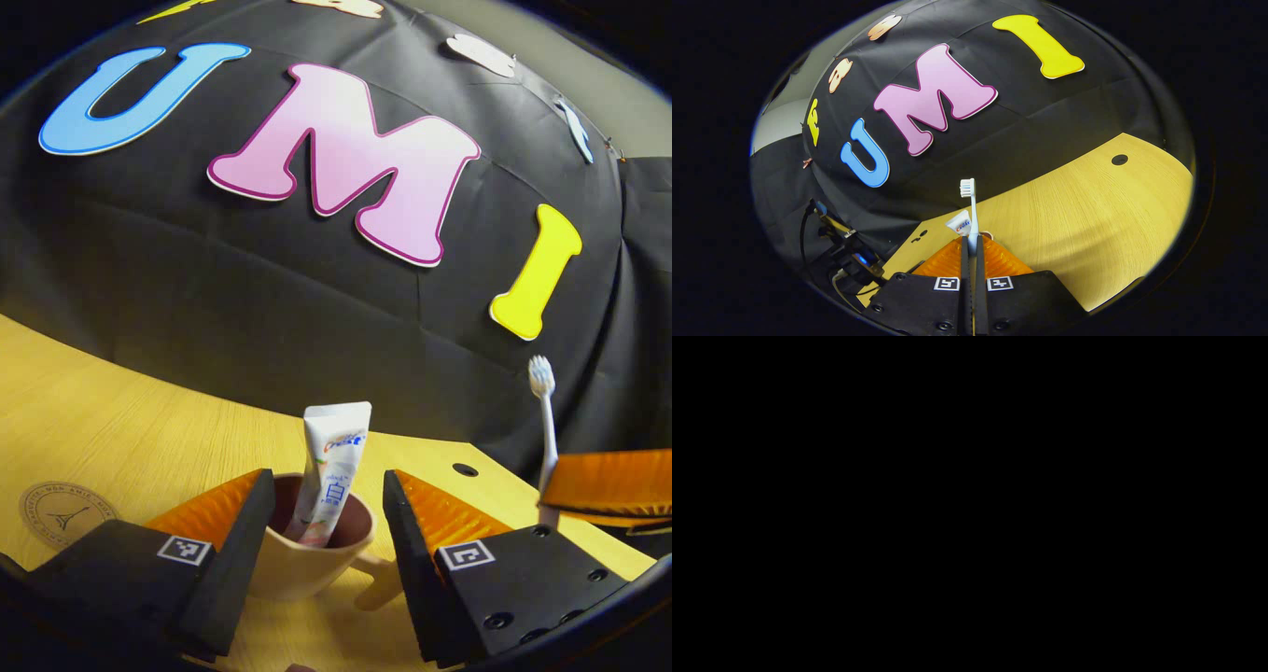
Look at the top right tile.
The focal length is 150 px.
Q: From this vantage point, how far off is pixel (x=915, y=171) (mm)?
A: 550 mm
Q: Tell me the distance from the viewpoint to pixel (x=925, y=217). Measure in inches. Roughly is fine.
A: 30 in
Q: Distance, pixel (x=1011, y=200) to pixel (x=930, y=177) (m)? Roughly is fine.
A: 0.32 m
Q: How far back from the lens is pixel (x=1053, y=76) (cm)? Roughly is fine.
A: 28 cm
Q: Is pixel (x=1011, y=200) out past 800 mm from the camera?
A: no
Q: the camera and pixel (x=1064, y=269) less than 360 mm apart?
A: yes
